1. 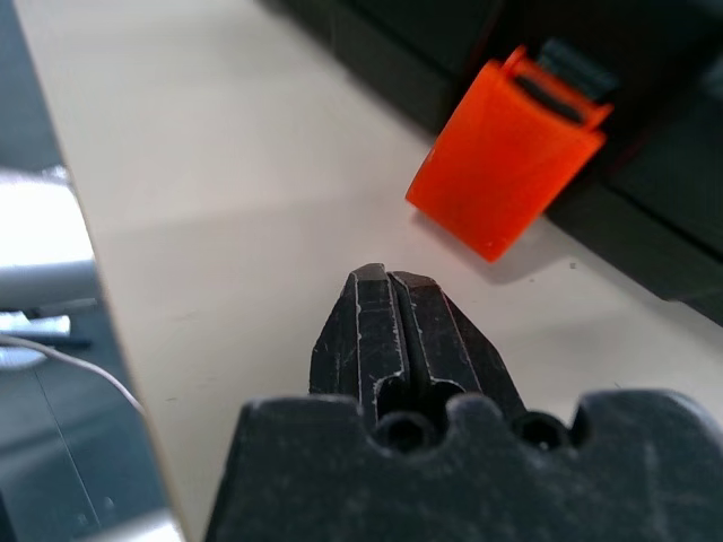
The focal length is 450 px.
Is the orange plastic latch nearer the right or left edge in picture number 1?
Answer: right
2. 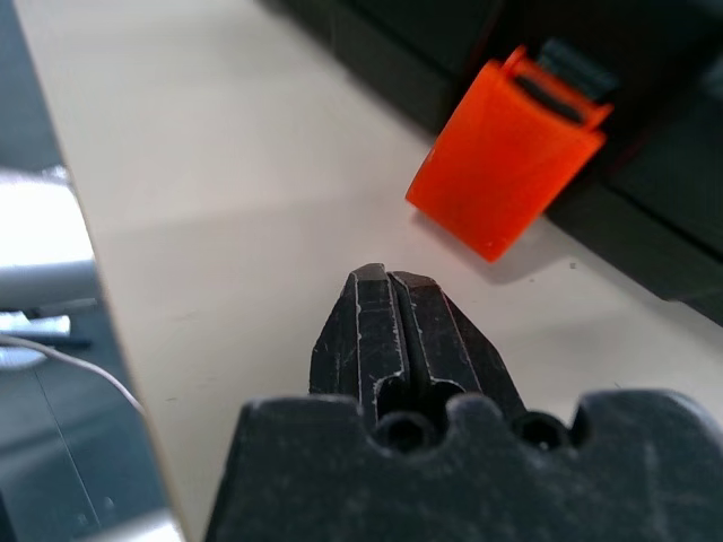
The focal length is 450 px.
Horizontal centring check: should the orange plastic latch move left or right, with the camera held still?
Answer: left
